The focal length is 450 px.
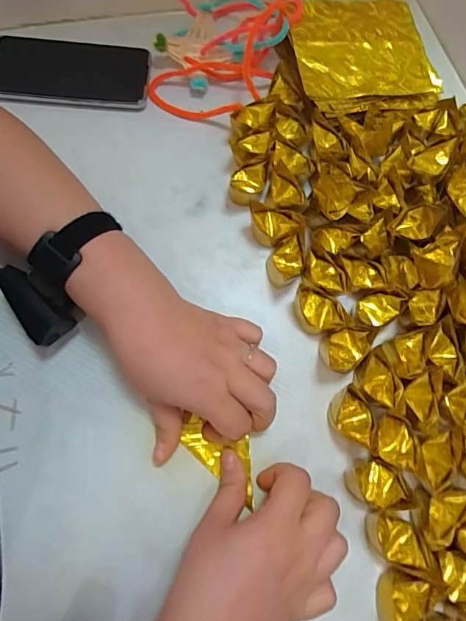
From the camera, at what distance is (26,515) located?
0.390 m

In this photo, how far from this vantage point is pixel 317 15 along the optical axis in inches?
17.82

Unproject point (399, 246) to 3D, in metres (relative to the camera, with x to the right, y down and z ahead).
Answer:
(0.166, -0.069, 0.435)

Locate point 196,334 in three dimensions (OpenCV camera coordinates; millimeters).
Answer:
(-27, 12, 376)

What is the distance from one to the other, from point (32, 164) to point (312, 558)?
14.27 inches

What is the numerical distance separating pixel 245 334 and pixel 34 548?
0.215 metres

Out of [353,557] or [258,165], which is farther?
[258,165]

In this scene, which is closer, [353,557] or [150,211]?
[353,557]

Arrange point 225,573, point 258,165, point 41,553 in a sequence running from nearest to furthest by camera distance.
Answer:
point 225,573 < point 41,553 < point 258,165

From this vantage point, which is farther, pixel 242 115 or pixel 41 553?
pixel 242 115

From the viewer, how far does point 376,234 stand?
17.18 inches

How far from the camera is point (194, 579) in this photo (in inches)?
13.27

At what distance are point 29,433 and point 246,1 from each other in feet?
1.605

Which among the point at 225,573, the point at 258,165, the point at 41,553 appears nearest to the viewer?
the point at 225,573

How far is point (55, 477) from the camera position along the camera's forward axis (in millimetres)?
396

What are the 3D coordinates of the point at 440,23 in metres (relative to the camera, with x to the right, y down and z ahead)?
(0.317, -0.438, 0.594)

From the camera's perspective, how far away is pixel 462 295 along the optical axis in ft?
1.322

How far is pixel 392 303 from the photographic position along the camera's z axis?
0.418 metres

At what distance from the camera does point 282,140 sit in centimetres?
43.8

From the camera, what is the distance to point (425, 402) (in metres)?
0.414

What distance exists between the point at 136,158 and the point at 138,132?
30mm

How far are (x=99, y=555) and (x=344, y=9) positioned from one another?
0.569m

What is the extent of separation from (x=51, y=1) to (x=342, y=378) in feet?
1.604
